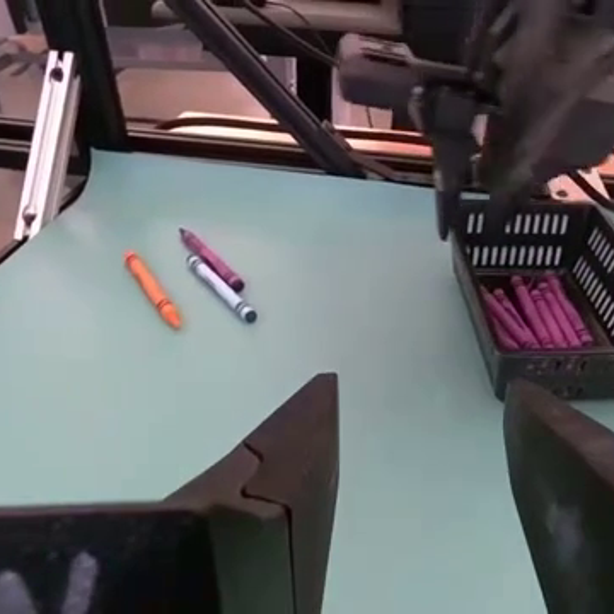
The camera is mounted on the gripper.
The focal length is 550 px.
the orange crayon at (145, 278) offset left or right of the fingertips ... left: 16.2 centimeters
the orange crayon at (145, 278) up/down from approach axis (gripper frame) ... down: 5.3 centimeters
